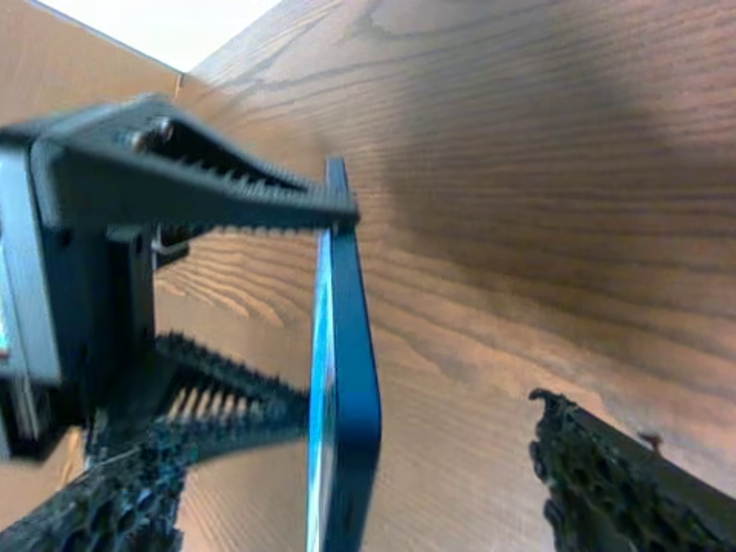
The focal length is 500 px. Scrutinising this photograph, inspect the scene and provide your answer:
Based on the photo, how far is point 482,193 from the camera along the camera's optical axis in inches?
10.39

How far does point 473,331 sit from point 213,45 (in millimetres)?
629

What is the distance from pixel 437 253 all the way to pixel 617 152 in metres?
0.10

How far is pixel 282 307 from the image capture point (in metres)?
0.39

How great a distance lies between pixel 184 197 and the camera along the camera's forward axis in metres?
0.12

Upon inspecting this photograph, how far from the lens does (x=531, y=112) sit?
253mm

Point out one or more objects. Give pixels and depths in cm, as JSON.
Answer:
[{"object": "phone", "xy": [345, 368], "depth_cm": 8.2}]

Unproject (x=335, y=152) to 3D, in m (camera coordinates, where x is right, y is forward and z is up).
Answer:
(-0.026, 0.385, 0.096)

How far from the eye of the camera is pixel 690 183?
19.0 centimetres

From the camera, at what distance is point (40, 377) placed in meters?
0.13

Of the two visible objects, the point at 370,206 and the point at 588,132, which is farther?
the point at 370,206

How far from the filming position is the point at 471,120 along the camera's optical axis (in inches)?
11.13

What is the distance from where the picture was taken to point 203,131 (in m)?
0.14

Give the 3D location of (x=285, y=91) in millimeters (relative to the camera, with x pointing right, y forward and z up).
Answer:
(-81, 480, 180)

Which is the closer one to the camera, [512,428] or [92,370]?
[92,370]

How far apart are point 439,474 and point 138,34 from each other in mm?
750

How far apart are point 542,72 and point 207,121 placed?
503 millimetres

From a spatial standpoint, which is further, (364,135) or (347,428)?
(364,135)
